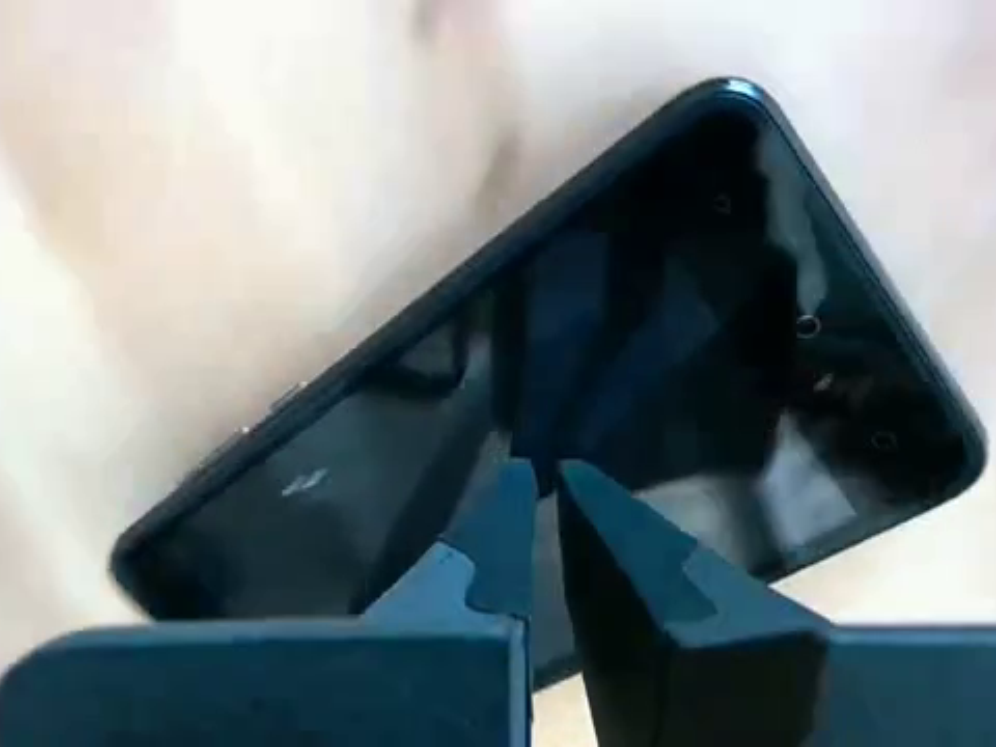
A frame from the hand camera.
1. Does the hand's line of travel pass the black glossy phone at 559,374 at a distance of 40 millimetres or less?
yes
